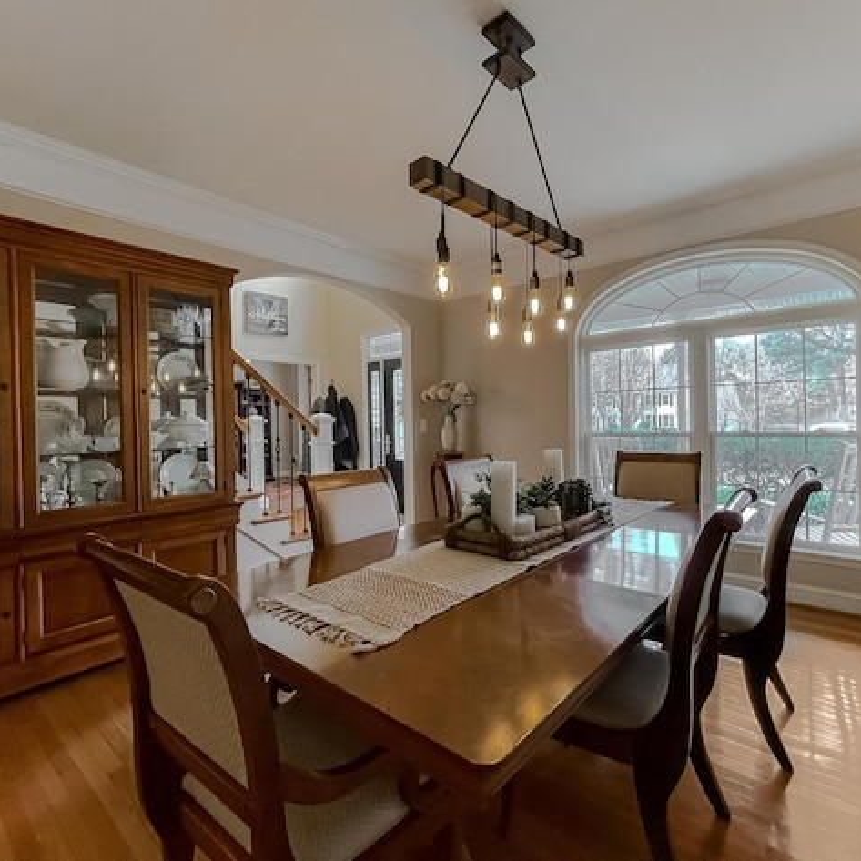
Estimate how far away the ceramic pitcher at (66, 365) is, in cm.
239.6
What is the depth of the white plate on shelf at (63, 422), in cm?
238.5
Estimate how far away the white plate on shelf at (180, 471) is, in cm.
278.1
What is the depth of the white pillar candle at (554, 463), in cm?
229.7
